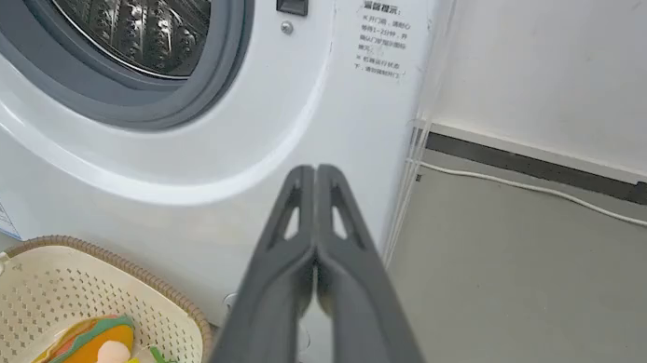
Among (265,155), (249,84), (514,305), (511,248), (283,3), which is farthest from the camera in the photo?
(511,248)

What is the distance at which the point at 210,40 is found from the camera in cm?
34.0

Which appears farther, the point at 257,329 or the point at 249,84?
the point at 249,84

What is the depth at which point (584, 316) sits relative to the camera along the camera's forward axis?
689 millimetres

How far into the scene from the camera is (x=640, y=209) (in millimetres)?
838

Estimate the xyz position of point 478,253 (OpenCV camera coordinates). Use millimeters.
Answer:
(251, 117, 764)

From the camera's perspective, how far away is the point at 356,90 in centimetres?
30.3

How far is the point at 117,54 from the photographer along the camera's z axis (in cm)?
51.2

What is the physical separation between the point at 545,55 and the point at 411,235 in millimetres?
374

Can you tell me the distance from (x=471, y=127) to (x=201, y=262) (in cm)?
59.6

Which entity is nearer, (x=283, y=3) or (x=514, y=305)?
(x=283, y=3)

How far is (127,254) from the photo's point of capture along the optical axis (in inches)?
22.28

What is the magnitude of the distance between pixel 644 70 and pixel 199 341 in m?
0.76

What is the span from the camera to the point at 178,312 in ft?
1.63

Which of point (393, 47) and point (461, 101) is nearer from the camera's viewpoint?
point (393, 47)

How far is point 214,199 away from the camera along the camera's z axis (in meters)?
0.43

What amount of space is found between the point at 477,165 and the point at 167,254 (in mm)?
632

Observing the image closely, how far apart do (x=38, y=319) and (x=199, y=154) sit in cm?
36.1

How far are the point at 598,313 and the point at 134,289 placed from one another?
25.55 inches

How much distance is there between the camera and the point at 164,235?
0.50 metres

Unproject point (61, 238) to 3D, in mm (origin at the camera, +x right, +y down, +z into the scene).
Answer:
(-314, 69, 535)

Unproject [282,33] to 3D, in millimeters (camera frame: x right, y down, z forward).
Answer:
(-30, -105, 318)

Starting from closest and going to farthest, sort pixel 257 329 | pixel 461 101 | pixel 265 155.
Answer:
1. pixel 257 329
2. pixel 265 155
3. pixel 461 101
